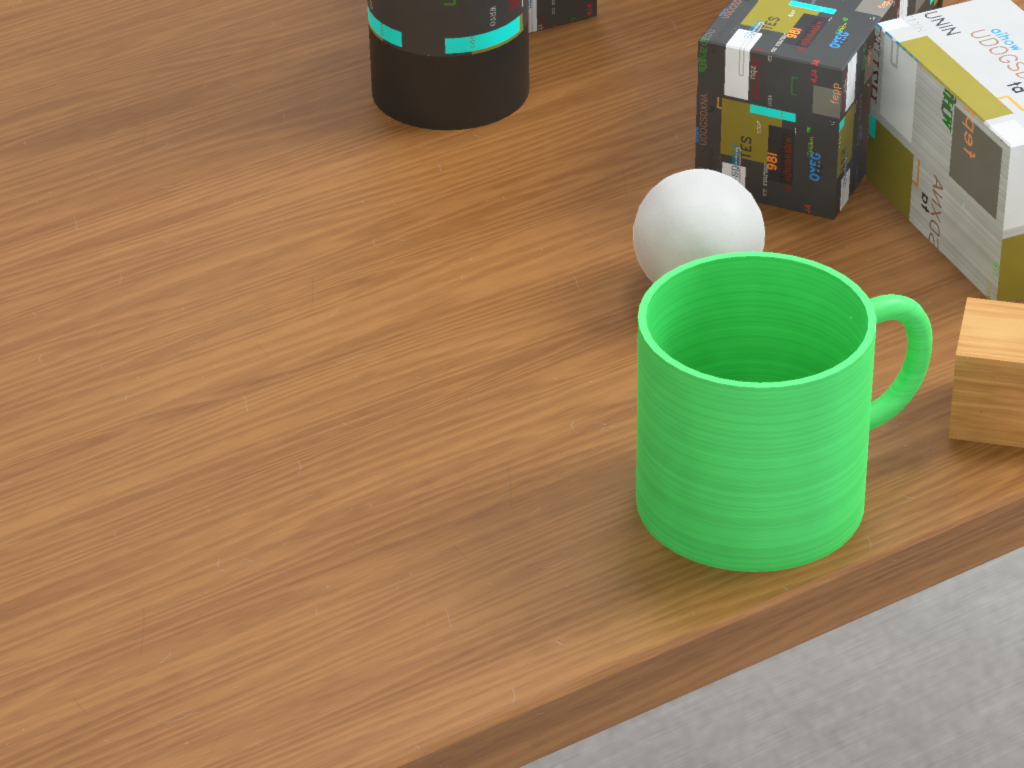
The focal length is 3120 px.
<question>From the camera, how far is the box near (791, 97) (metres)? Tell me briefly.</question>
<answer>1.37 m, roughly.</answer>
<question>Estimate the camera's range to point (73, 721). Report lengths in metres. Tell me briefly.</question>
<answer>Maybe 1.14 m.</answer>
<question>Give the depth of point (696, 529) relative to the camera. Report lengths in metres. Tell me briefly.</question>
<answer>Approximately 1.20 m.</answer>
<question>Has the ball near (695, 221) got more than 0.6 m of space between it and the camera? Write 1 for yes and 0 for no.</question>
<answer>1</answer>
